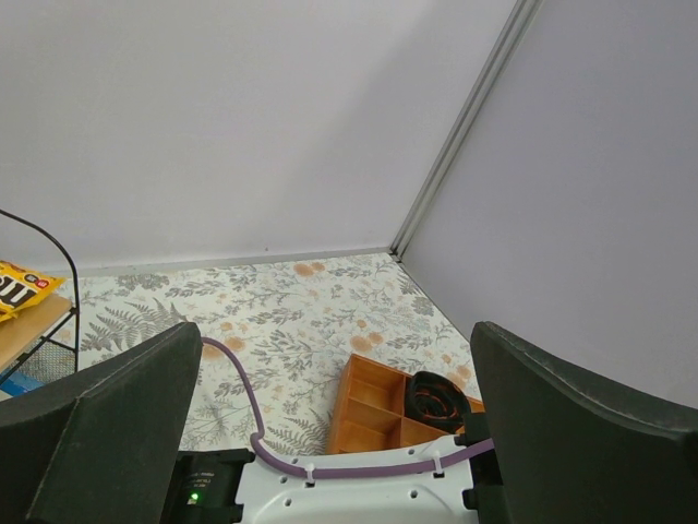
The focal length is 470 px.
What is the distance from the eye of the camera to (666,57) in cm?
70.7

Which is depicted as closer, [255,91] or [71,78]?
[71,78]

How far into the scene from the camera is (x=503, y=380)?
0.395 ft

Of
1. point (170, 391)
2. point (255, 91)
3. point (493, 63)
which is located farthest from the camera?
point (493, 63)

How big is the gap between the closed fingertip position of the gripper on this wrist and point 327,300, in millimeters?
740

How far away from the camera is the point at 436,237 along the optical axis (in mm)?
1082

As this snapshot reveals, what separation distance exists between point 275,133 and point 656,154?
601 millimetres

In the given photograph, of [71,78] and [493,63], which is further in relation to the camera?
[493,63]

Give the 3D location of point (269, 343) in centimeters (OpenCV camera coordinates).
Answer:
(-12.6, 13.0, 74.5)

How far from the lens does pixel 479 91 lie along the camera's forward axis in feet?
3.10

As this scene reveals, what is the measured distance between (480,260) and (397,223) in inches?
8.58

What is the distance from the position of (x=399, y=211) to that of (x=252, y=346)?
1.672ft

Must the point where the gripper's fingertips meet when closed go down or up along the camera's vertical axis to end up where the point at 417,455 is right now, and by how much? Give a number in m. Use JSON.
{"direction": "down", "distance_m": 0.124}

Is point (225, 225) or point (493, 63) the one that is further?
point (493, 63)

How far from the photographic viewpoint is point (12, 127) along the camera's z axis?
558 millimetres

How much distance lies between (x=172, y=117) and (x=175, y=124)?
0.47 inches

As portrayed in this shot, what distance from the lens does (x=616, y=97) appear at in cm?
76.4

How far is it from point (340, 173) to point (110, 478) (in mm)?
842

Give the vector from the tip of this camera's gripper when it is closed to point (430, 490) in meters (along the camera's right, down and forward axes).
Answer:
(0.060, 0.138, 0.172)

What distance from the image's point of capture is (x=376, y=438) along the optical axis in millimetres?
666

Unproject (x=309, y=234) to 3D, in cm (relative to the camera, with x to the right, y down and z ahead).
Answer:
(-8.2, -5.7, 96.8)

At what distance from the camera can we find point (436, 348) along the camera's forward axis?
890mm

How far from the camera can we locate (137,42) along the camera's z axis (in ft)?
1.88

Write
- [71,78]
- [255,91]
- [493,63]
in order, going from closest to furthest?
[71,78], [255,91], [493,63]

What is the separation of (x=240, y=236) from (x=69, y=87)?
1.228 ft

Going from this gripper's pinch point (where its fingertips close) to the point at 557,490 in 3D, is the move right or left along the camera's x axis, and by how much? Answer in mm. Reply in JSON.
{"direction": "right", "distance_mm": 44}

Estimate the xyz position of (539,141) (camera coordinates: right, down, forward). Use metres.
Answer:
(0.354, -0.224, 0.874)
